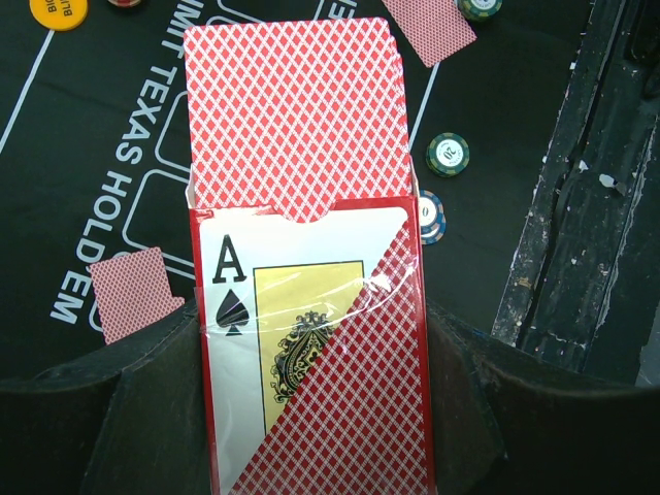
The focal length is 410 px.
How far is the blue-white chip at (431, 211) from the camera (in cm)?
38.5
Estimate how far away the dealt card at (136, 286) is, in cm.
35.1
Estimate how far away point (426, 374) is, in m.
0.113
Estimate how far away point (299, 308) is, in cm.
11.1
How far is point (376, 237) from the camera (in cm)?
11.5
